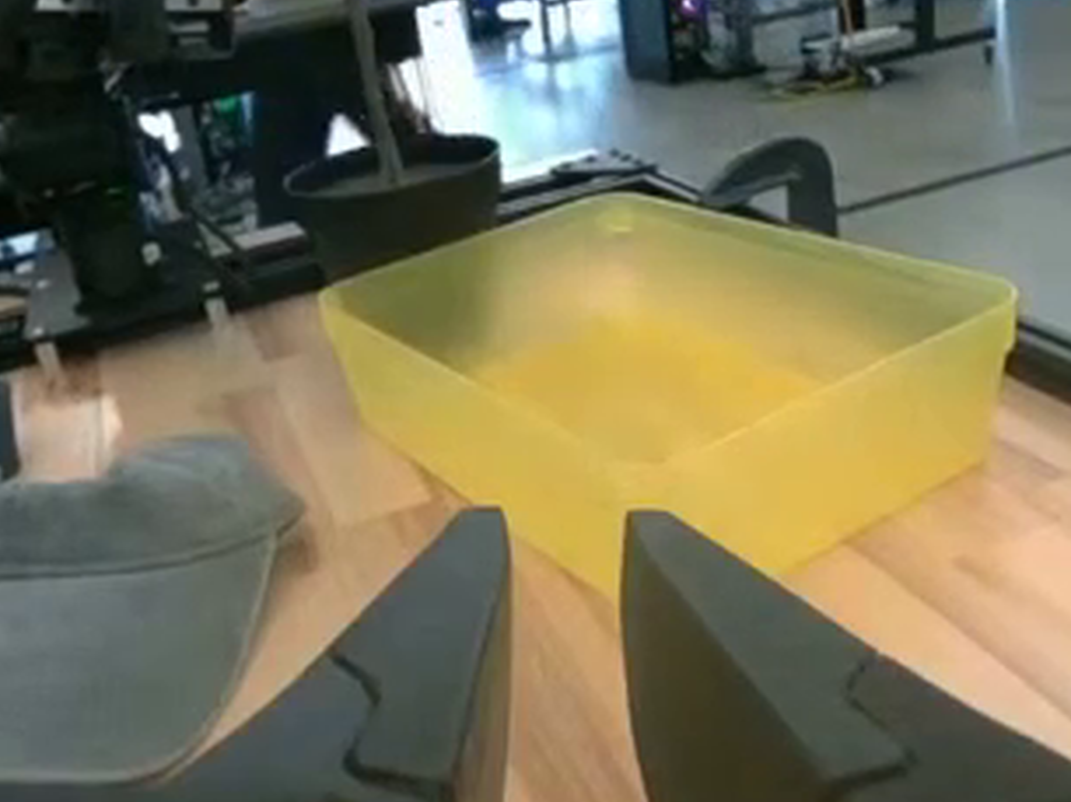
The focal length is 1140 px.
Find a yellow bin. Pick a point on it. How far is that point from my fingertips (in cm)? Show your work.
Where the fingertips would meet: pixel (572, 559), depth ≈ 10.9 cm
Yellow bin: pixel (684, 376), depth ≈ 54.4 cm
Ahead = object depth - fingertip depth = 54.4 - 10.9 = 43.5 cm
Right of the fingertips ≈ 9.6 cm
Down from the fingertips ≈ -1.3 cm
Straight-line distance = √(ahead² + right² + down²) = √(43.5² + 9.6² + (-1.3)²) = 44.6 cm
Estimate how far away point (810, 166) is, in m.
0.739
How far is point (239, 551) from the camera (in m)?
0.415
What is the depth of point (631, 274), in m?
0.615
